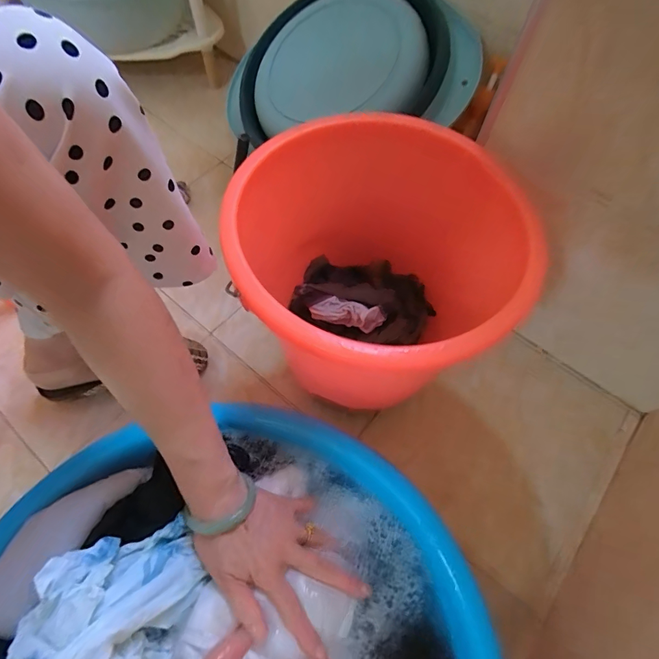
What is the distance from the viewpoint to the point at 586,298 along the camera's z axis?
55.1 centimetres

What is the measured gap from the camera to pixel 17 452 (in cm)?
57.0

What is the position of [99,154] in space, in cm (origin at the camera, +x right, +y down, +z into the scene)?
(-18.6, -14.1, 31.5)

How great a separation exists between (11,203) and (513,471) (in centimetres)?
63.1

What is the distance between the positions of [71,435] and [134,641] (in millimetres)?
361

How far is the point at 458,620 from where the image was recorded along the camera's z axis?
36.0cm

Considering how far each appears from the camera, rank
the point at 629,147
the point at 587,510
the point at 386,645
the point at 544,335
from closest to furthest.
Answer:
the point at 386,645, the point at 629,147, the point at 587,510, the point at 544,335

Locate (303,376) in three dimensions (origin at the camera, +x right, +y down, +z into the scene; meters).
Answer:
(-0.032, 0.059, 0.487)

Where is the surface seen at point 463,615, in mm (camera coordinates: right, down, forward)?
(124, 264, 360)

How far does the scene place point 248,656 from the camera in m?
0.330

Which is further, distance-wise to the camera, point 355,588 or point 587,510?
point 587,510

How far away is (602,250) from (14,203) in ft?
1.911

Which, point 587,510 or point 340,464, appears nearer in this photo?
point 340,464

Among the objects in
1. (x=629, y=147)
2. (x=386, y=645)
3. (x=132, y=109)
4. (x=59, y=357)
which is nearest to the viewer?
(x=132, y=109)

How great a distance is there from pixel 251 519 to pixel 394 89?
2.382ft

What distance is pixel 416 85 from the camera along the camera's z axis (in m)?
0.653

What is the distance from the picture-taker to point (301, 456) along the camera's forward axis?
17.18 inches

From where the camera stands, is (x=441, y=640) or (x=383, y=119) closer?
(x=441, y=640)

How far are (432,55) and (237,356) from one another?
547 mm

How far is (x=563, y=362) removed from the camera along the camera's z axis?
0.639m

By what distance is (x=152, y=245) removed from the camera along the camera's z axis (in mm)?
418

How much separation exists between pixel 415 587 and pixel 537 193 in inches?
18.45

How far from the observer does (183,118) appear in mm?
1006
